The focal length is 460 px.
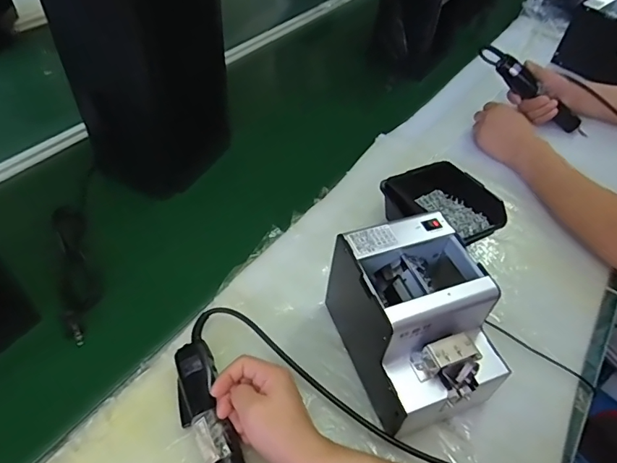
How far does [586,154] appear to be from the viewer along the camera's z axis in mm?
926

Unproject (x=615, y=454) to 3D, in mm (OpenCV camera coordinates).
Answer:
(840, 611, 1239)

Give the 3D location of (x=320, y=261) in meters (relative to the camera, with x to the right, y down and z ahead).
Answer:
(0.018, 0.041, 0.639)

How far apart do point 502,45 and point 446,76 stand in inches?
10.06

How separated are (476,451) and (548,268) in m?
0.292

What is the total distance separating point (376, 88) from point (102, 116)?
2.107ft

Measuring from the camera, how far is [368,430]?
48.4cm

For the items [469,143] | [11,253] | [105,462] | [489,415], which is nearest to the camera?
[105,462]

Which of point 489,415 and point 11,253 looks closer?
point 489,415

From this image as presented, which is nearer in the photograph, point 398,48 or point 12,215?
point 12,215

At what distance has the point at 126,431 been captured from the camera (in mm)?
473

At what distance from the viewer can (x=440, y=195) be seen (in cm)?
68.5

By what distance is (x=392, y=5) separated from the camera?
93.2 cm

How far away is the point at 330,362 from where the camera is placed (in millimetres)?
542

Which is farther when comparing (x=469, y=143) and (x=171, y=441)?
(x=469, y=143)

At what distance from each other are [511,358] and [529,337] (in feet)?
0.116

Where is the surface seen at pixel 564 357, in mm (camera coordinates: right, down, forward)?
(315, 155, 558)

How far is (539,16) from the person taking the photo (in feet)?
4.175

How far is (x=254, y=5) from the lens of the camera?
1901 millimetres

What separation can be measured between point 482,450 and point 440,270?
0.195 meters

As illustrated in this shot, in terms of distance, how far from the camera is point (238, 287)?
0.593 meters

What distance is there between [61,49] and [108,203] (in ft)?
0.712

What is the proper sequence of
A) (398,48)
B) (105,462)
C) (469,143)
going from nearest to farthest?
(105,462)
(469,143)
(398,48)
